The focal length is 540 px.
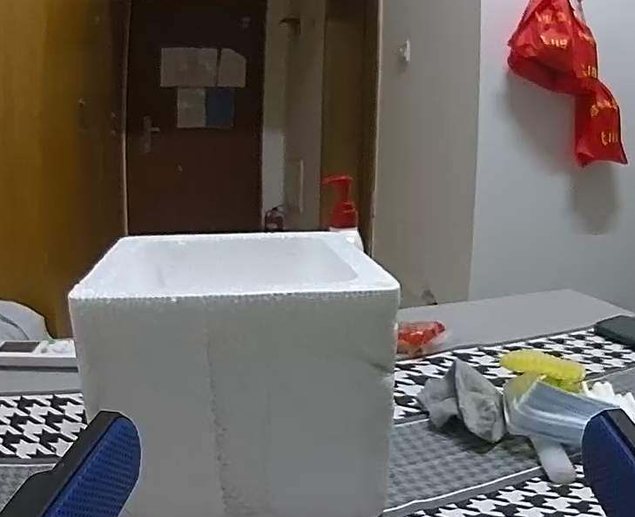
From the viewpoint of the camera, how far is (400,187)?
211.2 centimetres

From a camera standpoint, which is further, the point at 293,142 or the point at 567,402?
the point at 293,142

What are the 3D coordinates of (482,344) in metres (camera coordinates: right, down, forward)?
(0.195, 0.103, 0.613)

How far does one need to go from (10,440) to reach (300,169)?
3271 mm

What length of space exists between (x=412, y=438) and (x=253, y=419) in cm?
18.8

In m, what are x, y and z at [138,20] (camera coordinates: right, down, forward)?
(-1.350, -1.739, 3.533)

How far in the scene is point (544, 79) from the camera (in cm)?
150.5

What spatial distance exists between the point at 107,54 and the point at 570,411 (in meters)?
2.910

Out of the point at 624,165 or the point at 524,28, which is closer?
the point at 524,28

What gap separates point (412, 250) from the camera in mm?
2023

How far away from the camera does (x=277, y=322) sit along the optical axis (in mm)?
274

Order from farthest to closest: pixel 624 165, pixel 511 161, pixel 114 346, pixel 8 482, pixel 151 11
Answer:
pixel 151 11 > pixel 624 165 > pixel 511 161 > pixel 8 482 > pixel 114 346

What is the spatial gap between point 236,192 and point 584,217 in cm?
280.0

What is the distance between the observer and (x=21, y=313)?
4.339 ft

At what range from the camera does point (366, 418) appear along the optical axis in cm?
29.7

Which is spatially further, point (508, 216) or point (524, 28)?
point (508, 216)

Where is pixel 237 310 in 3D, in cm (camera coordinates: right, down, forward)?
(-4.0, 2.6, 26.8)

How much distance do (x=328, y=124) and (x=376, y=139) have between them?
2.511 feet

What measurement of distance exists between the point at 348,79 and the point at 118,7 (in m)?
1.505

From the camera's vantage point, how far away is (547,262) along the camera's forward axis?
1713 millimetres

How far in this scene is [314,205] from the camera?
10.692 feet

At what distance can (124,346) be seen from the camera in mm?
262

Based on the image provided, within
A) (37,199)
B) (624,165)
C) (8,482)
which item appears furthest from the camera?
(624,165)
